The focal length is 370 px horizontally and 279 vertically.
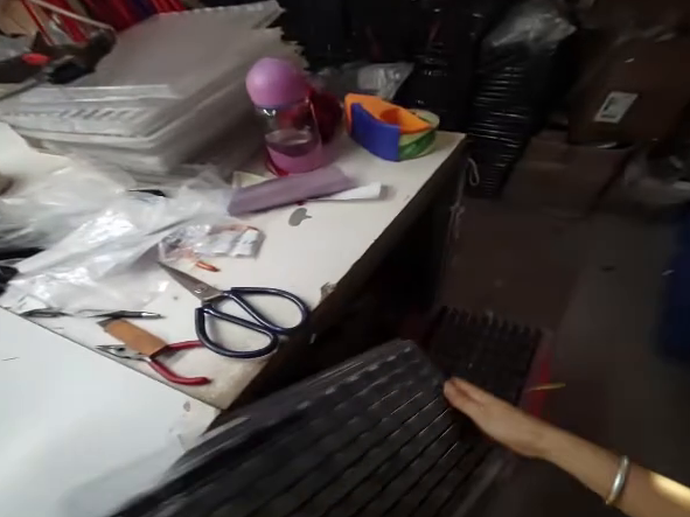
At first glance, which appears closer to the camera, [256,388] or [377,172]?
[256,388]

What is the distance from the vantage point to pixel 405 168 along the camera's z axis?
0.525 meters

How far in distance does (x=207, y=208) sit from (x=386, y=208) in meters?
0.210

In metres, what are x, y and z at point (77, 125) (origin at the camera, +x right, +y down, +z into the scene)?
(-0.290, -0.186, 0.453)

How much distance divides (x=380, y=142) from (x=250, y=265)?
0.956 feet

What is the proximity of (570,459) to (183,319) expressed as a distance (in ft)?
1.304

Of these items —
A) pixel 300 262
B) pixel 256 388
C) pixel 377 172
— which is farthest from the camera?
pixel 377 172

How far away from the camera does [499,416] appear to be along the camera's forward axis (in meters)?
0.321

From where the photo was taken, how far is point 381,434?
0.280 m

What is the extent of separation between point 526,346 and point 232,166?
58.4 cm

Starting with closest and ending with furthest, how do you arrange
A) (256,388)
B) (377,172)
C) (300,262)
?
1. (256,388)
2. (300,262)
3. (377,172)

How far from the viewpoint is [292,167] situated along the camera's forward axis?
546mm

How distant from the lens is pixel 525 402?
0.517 metres

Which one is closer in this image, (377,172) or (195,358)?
(195,358)

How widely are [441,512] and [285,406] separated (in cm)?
19.2

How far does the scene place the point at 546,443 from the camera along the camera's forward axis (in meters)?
0.285

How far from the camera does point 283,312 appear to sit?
343 millimetres

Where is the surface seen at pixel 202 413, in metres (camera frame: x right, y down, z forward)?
(-0.111, 0.160, 0.262)

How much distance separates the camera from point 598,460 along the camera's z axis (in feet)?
0.885

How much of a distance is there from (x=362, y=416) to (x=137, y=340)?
0.227 m

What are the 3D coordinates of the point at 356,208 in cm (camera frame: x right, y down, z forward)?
(1.4, -7.6, 46.7)

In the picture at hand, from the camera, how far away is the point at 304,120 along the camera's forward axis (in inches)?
20.47
